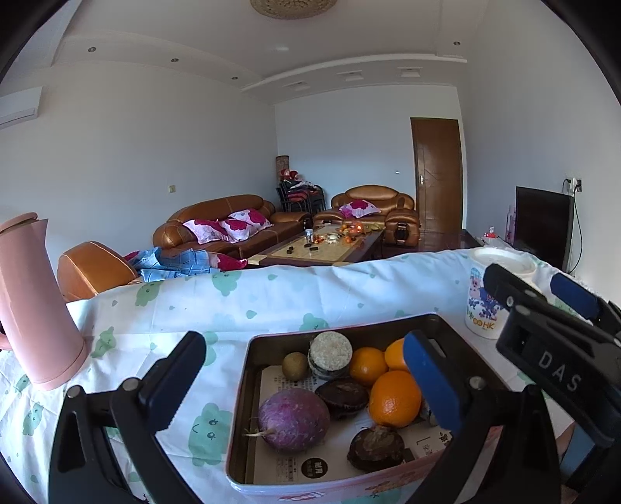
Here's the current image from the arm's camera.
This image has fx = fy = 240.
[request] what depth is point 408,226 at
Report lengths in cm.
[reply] 298.5 cm
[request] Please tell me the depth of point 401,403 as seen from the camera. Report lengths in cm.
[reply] 13.9 cm
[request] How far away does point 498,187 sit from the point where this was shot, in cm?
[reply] 208.2 cm
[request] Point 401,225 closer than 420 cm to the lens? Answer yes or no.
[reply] yes
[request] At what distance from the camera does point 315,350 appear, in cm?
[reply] 19.6 cm
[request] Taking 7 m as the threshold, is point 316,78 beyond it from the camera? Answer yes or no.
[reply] no
